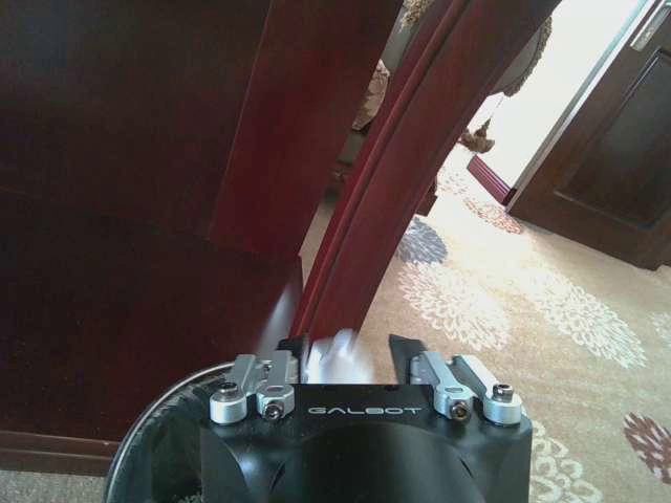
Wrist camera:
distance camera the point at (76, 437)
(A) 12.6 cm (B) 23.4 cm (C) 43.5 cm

(C) 43.5 cm

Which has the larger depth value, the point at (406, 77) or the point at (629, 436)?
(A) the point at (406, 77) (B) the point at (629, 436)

(B) the point at (629, 436)

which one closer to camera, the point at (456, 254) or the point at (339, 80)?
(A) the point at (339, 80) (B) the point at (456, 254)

(A) the point at (339, 80)

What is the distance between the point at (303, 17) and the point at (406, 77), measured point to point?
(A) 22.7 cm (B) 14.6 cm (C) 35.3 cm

(C) 35.3 cm

